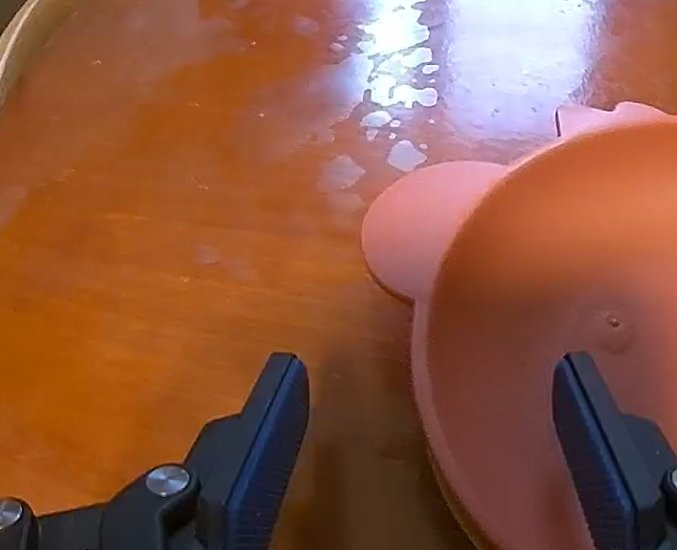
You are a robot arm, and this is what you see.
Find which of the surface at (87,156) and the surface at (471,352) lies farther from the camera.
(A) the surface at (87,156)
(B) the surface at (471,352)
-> (A)
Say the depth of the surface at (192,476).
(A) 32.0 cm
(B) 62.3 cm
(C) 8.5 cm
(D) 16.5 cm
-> (C)
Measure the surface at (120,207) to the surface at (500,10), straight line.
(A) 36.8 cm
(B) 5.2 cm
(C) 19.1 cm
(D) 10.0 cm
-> (C)
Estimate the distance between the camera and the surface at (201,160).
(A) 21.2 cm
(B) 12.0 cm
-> (A)
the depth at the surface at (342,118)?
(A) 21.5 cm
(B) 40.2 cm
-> (A)
